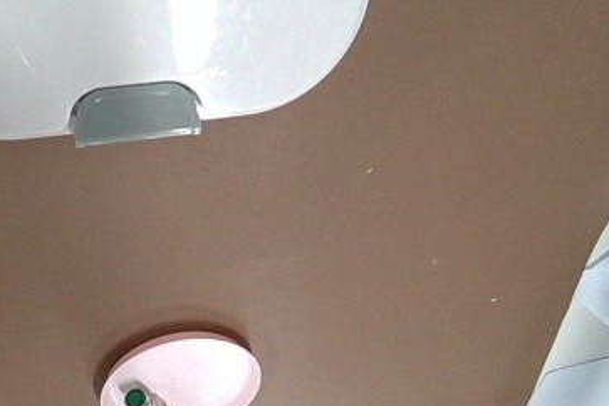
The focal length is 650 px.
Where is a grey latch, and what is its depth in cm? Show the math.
Location: (111, 114)
Edges: (73, 119), (196, 106)
Apparent span = √((196 - 73)² + (119 - 106)²) = 124 px
Physical span ≈ 6.1 cm
Depth = focal length · physical span / apparent span = 650 · 6.1 / 124 = 32.0 cm
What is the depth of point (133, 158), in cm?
52.6
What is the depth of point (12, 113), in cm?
31.1
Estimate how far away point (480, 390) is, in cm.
93.0
